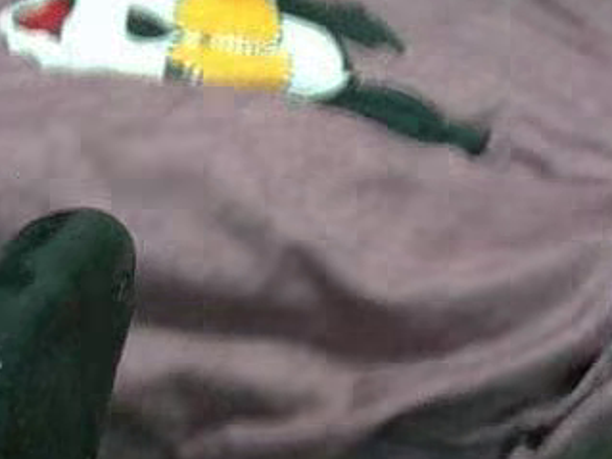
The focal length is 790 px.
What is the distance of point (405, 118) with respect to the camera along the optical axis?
14.59 inches

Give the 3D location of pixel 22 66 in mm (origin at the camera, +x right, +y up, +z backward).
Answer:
(-123, 71, -342)

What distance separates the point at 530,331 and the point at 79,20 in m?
0.28

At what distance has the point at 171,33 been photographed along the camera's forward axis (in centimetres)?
41.8

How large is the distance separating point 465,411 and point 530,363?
27 mm

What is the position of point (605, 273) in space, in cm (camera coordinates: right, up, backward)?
(10.7, -1.6, -27.7)

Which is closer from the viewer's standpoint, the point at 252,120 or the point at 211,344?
the point at 211,344

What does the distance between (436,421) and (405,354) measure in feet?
0.08

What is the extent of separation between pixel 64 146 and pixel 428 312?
13.1 cm

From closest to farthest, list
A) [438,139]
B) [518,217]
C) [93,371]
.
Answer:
[93,371]
[518,217]
[438,139]

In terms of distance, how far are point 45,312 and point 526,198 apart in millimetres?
263

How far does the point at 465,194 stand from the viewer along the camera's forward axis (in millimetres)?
295

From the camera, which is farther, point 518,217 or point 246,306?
point 518,217

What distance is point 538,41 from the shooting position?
0.62 m

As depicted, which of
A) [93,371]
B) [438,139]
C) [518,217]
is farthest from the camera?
[438,139]

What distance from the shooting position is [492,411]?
0.839ft

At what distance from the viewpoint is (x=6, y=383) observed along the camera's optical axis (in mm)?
64

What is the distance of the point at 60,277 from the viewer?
8.0cm

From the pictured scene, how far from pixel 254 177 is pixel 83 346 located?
0.618 ft

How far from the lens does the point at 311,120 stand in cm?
31.2

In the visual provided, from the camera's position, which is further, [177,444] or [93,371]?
[177,444]

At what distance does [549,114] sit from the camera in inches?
18.02

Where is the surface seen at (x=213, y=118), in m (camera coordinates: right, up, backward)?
(-0.034, 0.042, -0.296)
